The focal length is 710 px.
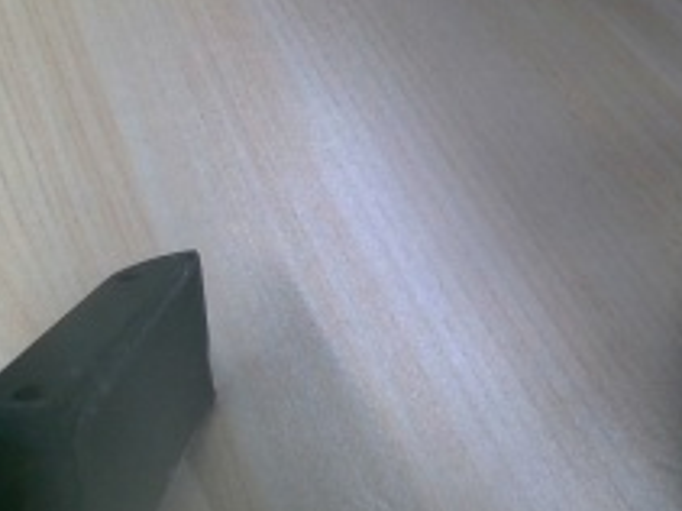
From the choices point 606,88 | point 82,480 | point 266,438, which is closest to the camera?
point 82,480

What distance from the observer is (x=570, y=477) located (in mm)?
94

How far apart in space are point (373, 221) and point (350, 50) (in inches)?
1.54

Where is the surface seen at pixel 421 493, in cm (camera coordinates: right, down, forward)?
(1.1, 3.2, 9.5)

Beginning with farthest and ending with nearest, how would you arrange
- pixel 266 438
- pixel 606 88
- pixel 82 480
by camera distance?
pixel 606 88, pixel 266 438, pixel 82 480

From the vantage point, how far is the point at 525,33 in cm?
13.3

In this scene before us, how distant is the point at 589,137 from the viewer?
0.120 m

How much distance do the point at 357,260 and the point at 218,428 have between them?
3.3cm

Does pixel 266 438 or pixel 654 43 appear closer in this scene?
pixel 266 438

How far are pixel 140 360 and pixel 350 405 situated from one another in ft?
0.125

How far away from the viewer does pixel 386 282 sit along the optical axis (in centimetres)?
11.1

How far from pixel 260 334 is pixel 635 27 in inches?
3.61

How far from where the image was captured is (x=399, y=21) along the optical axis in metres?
0.138

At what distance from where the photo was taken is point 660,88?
0.403ft

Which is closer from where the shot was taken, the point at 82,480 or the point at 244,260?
the point at 82,480

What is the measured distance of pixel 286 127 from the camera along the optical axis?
0.128 meters

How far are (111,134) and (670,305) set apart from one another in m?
0.101

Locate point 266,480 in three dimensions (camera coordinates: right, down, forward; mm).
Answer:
(-10, 31, 99)

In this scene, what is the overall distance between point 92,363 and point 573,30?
0.354 ft

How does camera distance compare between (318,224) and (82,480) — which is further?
(318,224)

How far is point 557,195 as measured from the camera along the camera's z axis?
0.377ft

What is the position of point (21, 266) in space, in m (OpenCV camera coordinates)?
(-0.052, 0.002, 0.121)

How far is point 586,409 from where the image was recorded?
9.8 cm
